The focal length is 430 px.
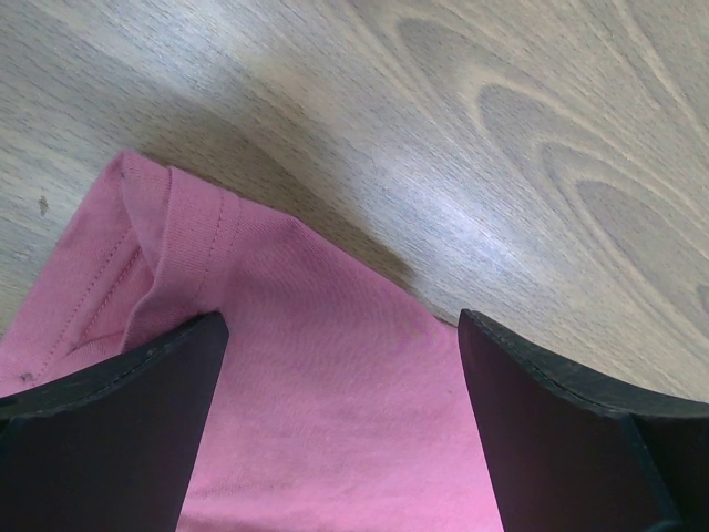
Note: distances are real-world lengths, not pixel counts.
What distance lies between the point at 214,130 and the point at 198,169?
1.3 cm

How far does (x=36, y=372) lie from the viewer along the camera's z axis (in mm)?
139

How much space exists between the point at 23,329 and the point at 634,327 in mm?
247

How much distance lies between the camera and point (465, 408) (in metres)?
0.19

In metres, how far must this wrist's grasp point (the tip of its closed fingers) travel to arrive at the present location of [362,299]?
0.01

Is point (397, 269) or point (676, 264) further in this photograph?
point (676, 264)

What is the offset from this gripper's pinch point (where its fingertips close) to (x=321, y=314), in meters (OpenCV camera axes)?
(-0.007, -0.001, 0.006)

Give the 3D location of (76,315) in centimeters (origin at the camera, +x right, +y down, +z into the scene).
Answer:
(-8.9, 1.4, 13.6)

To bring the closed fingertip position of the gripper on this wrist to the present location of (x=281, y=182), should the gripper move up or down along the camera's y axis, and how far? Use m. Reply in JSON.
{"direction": "up", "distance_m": 0.046}

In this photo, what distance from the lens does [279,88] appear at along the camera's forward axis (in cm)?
13.3

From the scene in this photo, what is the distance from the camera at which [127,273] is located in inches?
5.32

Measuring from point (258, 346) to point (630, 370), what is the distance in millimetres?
183

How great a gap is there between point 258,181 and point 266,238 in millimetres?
19

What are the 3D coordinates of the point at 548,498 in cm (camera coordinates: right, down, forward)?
(3.7, 4.3, 8.3)

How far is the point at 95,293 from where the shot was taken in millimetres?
135

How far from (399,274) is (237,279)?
5.9cm

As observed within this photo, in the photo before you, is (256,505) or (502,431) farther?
(256,505)

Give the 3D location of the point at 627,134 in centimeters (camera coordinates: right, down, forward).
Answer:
(10.6, -5.4, 16.8)

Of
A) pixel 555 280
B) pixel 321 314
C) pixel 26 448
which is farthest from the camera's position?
pixel 555 280

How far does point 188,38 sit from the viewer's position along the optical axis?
122 millimetres

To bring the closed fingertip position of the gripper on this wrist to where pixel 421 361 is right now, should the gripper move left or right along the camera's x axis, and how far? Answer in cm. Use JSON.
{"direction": "right", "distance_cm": 3.1}

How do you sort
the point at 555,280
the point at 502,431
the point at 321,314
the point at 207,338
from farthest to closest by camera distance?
the point at 555,280
the point at 321,314
the point at 207,338
the point at 502,431

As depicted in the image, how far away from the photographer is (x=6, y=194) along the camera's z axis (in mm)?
124

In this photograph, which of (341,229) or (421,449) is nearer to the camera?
(341,229)

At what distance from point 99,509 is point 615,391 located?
0.318ft

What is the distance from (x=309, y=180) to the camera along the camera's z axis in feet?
0.47

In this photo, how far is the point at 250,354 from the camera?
157mm
